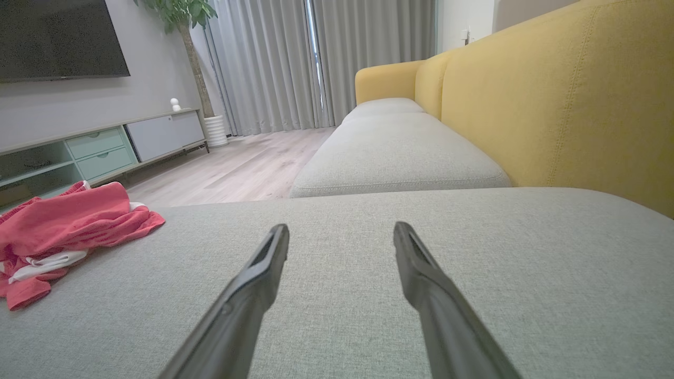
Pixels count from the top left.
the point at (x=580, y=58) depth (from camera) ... 0.4 m
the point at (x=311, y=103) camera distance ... 3.6 m
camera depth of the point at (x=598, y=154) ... 0.5 m
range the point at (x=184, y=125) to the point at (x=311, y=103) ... 1.7 m
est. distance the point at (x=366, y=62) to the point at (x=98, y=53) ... 2.7 m
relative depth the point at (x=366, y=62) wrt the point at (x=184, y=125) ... 0.7 m
